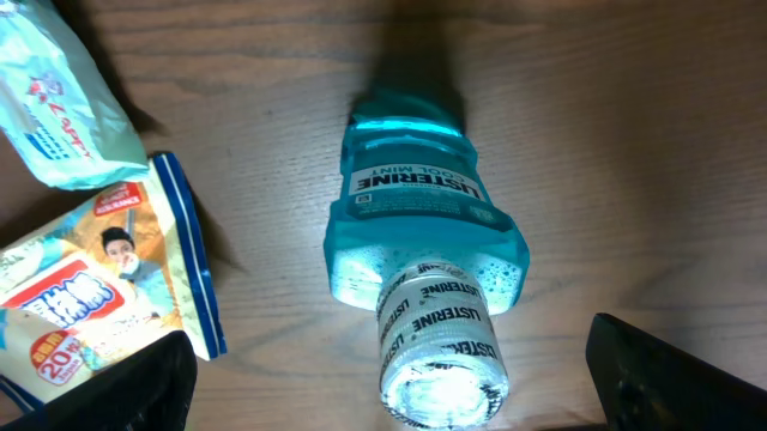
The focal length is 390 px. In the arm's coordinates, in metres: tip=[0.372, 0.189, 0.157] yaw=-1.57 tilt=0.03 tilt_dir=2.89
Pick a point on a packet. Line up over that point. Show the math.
Packet: at (104, 274)
Spot straight below the gripper: (379, 343)
Gap right in the image ≈ -0.177 m
Gap up in the image ≈ -0.071 m (measured parallel to the ground, though from here the point appears above the landing spot)
Image right, in the arm's axes = (cos(yaw), sin(yaw)) = (cos(-1.57), sin(-1.57)) = (0.001, -1.000)
Image up, in the arm's axes = (-sin(yaw), cos(yaw)) = (1.000, 0.001)
Move = gap right × image right + gap up × image up = -0.177 × (0.001, -1.000) + (-0.071) × (1.000, 0.001) = (-0.071, 0.177) m
Target = tip + move = (0.372, 0.189) + (-0.071, 0.177) = (0.301, 0.366) m
Length of the move = √((-0.071)² + 0.177²) = 0.191 m
Lined up already (within 0.02 m)? 0.191 ≥ 0.02, so no
